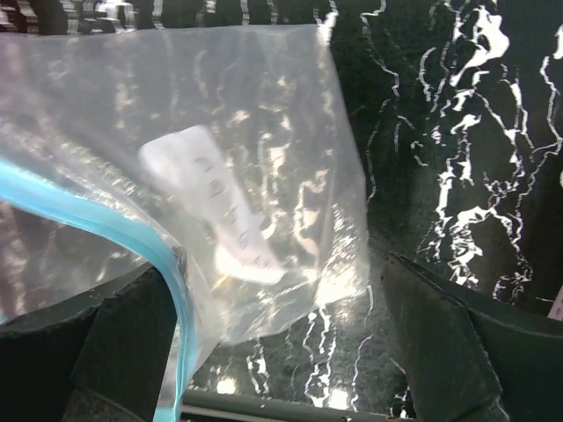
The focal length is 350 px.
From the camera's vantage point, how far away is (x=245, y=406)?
14.52 inches

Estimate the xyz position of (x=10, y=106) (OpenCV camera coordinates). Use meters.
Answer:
(-0.274, -0.108, 0.339)

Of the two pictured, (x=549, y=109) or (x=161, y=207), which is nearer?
(x=549, y=109)

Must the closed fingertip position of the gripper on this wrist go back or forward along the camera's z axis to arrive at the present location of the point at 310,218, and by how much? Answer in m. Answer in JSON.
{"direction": "forward", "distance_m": 0.164}

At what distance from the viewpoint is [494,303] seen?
9.2cm

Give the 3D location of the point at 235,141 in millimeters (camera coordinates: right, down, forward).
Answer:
(-45, -66, 310)

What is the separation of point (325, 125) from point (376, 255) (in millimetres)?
124

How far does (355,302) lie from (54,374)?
0.284 m

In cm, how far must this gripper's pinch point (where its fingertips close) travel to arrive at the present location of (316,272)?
18.0

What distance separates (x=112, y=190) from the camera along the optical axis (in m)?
0.339

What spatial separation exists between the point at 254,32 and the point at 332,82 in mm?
78

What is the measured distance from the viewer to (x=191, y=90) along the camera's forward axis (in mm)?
307

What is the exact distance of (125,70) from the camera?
1.030 ft

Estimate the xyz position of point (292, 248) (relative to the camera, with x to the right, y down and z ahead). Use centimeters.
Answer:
(0.7, 3.1, 32.2)

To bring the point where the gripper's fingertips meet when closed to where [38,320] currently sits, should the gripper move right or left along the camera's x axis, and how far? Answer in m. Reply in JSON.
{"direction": "left", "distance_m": 0.054}

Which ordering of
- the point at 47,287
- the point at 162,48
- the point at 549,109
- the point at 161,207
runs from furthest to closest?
1. the point at 47,287
2. the point at 161,207
3. the point at 162,48
4. the point at 549,109

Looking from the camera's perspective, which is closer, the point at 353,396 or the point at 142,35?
the point at 142,35

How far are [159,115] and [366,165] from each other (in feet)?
0.635

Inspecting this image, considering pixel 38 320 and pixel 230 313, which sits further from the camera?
pixel 230 313

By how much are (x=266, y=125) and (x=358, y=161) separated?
0.281 ft

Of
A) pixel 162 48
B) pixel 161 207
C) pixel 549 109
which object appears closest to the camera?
pixel 549 109

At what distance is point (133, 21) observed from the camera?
0.303m

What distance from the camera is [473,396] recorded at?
78mm

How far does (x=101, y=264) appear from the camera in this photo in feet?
1.184

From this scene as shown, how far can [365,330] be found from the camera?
0.327 metres

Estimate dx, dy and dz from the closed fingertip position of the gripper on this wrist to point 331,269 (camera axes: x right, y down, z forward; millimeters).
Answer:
(45, 31, 171)

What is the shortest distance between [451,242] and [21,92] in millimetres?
431
